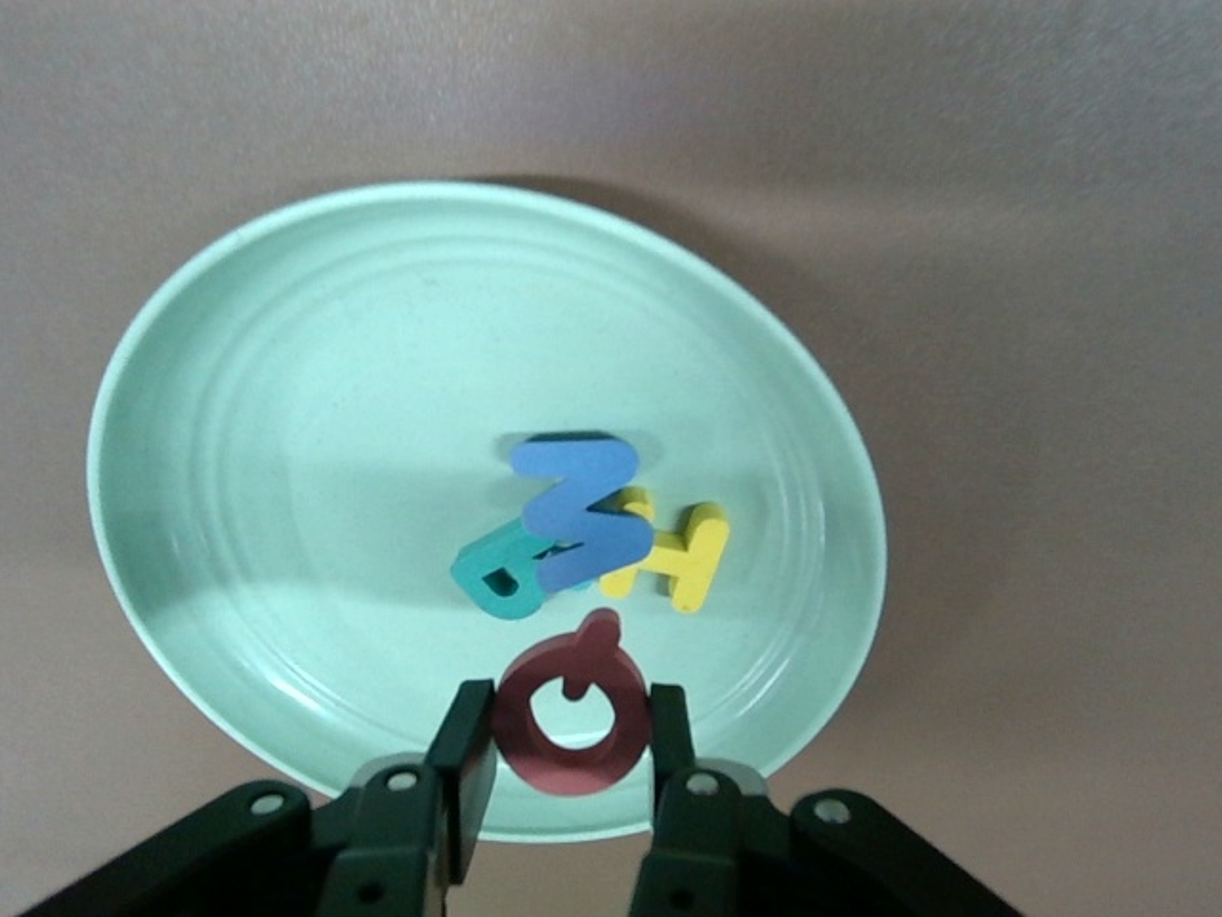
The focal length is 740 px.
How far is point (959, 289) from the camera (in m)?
0.171
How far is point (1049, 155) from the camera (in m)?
0.157
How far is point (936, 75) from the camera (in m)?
0.151
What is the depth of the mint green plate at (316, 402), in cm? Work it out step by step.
True size ≈ 18.6 cm
Opposite edges: (91, 502), (869, 464)
Size in pixels = √((869 - 91)² + (502 - 464)²) = 779 px
Distance = focal length · true size / size in pixels = 740 · 18.6 / 779 = 17.7 cm
